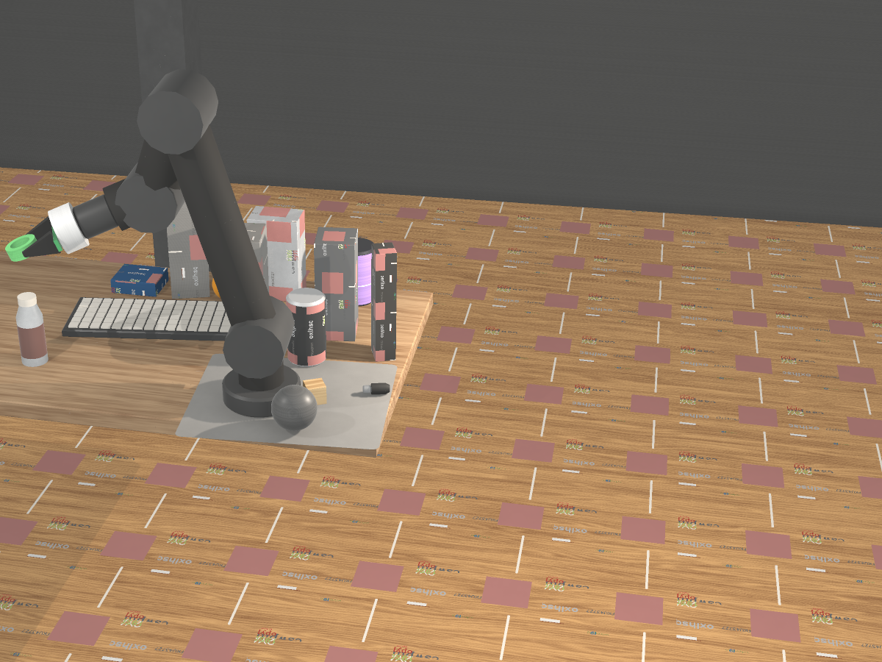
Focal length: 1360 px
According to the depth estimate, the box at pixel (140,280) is 8.3 feet from the camera.
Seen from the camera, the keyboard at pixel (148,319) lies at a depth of 7.9 feet.
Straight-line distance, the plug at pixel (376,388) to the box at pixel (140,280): 1.9 feet.
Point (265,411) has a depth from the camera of 7.1 feet.
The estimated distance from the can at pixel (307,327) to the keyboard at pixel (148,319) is 1.1 feet.
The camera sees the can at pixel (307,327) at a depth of 7.5 feet.
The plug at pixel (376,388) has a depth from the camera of 7.3 feet.
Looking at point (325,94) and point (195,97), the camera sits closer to point (195,97).
